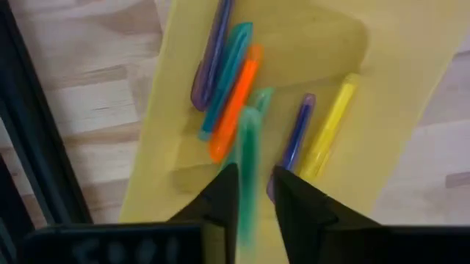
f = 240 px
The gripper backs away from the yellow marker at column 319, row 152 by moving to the left.
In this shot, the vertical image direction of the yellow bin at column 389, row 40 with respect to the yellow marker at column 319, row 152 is up.
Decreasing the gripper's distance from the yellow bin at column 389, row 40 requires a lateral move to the right.
